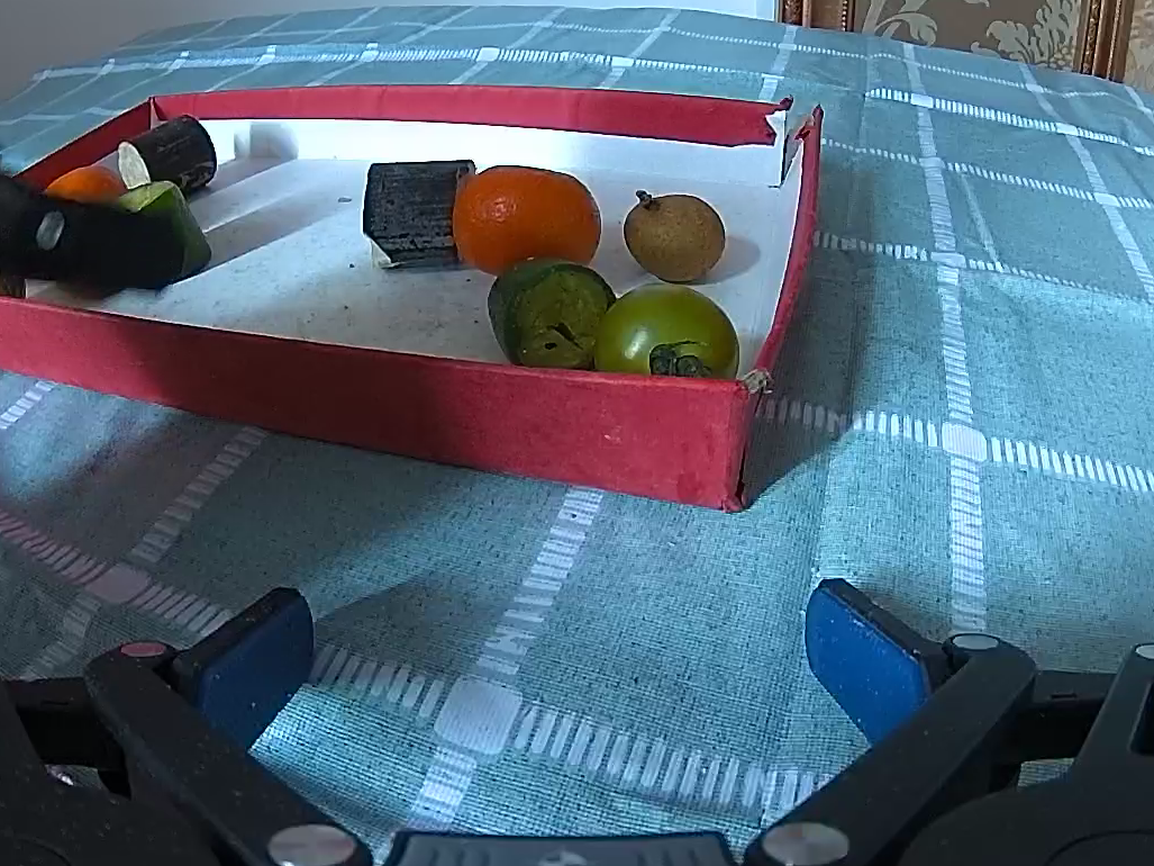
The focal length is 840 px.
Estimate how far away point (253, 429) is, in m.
0.212
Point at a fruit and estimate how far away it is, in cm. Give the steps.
Location: (509, 215)
Endpoints: (452, 220), (599, 220)
Span in the image = 599 − 452 = 147 px
Real span ≈ 4.4 cm
Distance = focal length × real span / span in the image = 840 × 4.4 / 147 = 25.1 cm
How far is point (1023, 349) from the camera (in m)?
0.233
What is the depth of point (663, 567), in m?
0.173
